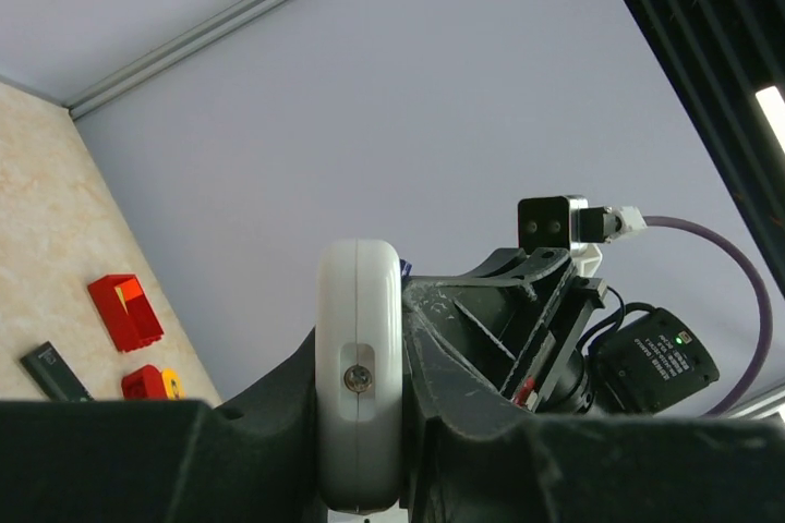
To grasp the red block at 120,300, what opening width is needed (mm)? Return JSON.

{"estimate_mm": 65}

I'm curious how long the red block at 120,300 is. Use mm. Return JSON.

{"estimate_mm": 104}

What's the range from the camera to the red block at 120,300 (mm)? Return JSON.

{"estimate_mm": 607}

